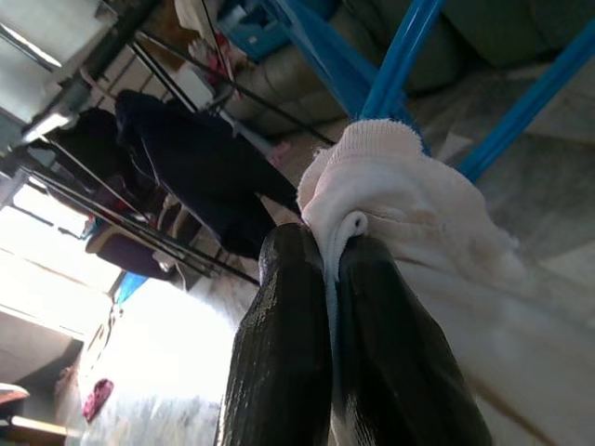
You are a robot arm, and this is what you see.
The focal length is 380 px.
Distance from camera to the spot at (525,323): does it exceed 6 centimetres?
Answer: yes
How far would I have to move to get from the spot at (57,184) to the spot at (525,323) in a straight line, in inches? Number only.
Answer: 50.3
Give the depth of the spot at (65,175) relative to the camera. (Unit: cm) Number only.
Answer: 116.2
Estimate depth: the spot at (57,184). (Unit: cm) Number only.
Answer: 110.5
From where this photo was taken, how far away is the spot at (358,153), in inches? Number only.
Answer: 4.0
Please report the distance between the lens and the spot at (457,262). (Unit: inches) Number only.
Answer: 4.7
